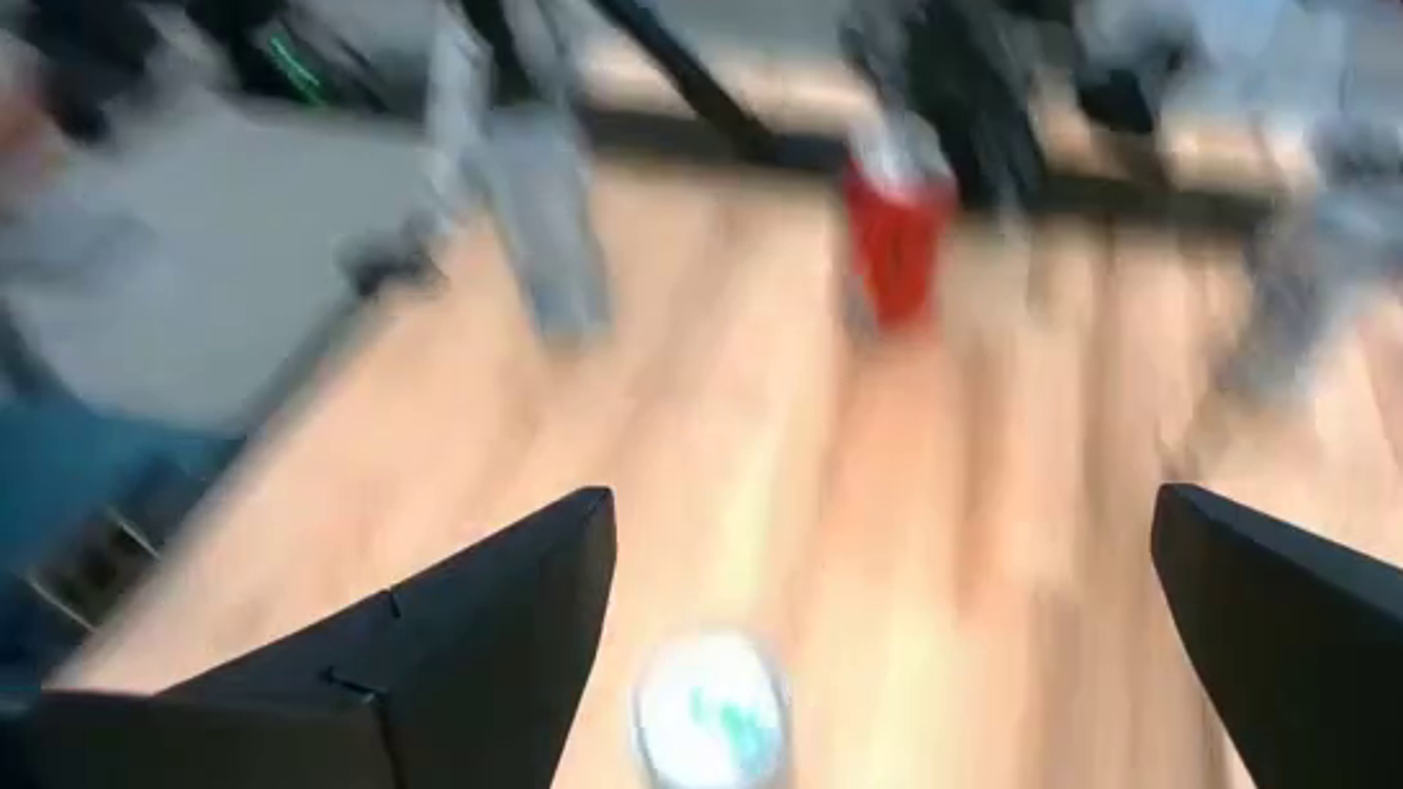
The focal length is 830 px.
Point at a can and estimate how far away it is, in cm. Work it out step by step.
Position in the image: (710, 697)
Edges: (633, 736), (787, 728)
Apparent size = sqrt((787 - 633)**2 + (736 - 728)**2) = 154 px
Real size ~ 4.7 cm
Depth = focal length * real size / apparent size = 830 * 4.7 / 154 = 25.3 cm
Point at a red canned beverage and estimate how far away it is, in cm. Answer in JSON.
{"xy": [900, 178], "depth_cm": 47.1}
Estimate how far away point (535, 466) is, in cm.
47.7
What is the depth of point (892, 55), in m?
0.397
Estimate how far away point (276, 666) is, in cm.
6.1
